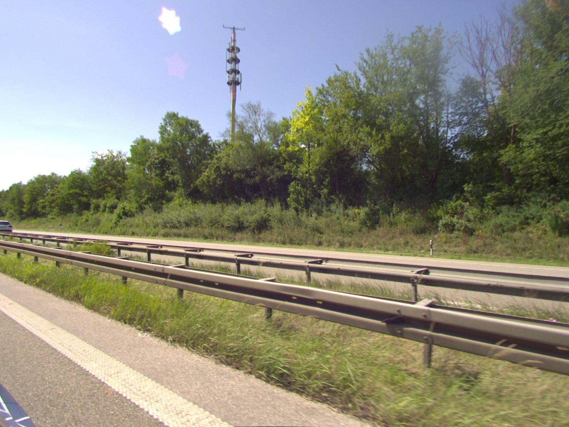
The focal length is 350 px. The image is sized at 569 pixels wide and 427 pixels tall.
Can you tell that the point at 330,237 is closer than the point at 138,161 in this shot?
Yes

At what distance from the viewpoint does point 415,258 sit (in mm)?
20344

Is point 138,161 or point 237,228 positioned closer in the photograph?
point 237,228

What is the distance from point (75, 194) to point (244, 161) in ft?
174

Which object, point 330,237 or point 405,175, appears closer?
point 330,237

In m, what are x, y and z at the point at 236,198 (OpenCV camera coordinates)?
(-6.07, -1.79, 44.16)

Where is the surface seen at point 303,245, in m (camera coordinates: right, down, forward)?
(1.66, 2.72, 31.13)

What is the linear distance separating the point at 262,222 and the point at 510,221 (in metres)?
20.8

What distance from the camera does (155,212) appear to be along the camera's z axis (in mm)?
54032

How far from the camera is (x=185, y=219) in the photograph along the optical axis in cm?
4378

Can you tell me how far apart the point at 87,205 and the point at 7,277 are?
75.6 metres

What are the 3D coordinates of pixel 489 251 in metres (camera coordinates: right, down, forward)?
(12.57, 2.24, 22.19)

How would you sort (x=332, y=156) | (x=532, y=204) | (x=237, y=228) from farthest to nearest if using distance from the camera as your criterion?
(x=237, y=228) > (x=332, y=156) > (x=532, y=204)

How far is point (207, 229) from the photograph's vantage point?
40.1 meters

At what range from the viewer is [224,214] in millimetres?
41602

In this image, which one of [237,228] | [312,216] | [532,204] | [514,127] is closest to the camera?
[532,204]

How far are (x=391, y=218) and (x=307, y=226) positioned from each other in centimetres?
752

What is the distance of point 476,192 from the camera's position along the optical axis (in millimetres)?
27027

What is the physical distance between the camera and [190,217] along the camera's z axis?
4406cm

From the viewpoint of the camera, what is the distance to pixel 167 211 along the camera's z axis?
49.2m

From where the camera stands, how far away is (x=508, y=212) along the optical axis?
23963mm

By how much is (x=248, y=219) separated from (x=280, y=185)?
6351 mm

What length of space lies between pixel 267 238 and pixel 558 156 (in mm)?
22609
